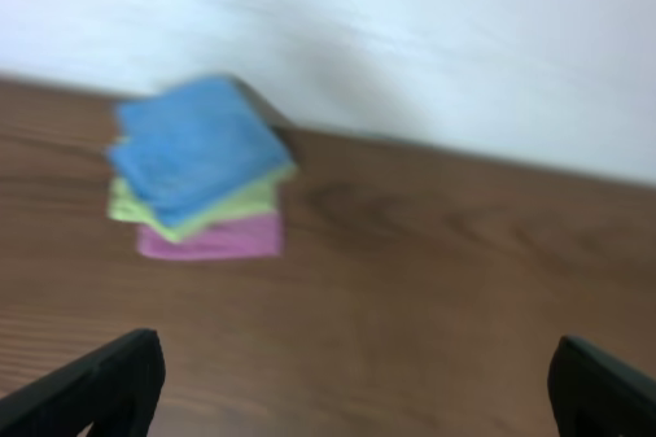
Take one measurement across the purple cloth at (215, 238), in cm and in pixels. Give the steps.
Physical span ≈ 16.2 cm
Opposite edges: (137, 246), (281, 233)
Apparent span = √((281 − 137)² + (246 − 233)²) = 145 px
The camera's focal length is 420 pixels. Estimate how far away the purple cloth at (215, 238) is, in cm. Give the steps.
Distance from the camera = focal length × physical span / apparent span = 420 × 16.2 / 145 = 46.9 cm
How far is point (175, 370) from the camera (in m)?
0.444
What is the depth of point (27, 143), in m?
0.516
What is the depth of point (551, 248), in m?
0.588
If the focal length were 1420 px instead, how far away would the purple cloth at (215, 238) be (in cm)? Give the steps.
Distance from the camera = focal length × physical span / apparent span = 1420 × 16.2 / 145 = 158.6 cm
